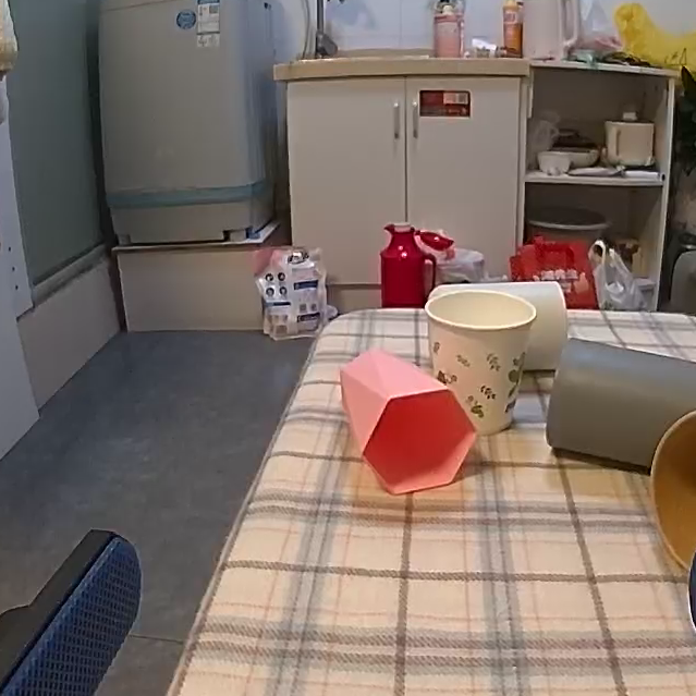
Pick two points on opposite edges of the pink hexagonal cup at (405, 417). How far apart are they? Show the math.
Real span ≈ 5.7 cm
Endpoints: (361, 448), (446, 390)
Span in pixels = √((446 - 361)² + (448 - 390)²) = 103 px
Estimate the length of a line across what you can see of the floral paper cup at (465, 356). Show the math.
Real span ≈ 6.2 cm
Endpoints: (429, 348), (522, 370)
Span in pixels = √((522 - 429)² + (370 - 348)²) = 96 px
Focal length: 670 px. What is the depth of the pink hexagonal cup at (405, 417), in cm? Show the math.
Depth = focal length × real span / span in pixels = 670 × 5.7 / 103 = 37.1 cm
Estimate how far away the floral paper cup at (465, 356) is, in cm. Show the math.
Depth = focal length × real span / span in pixels = 670 × 6.2 / 96 = 43.3 cm
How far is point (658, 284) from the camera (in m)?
2.149
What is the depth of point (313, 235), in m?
2.021
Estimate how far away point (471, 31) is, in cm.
212.7
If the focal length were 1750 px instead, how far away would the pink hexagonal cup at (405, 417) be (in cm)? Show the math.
Depth = focal length × real span / span in pixels = 1750 × 5.7 / 103 = 96.8 cm
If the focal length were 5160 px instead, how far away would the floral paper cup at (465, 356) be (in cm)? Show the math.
Depth = focal length × real span / span in pixels = 5160 × 6.2 / 96 = 333.2 cm
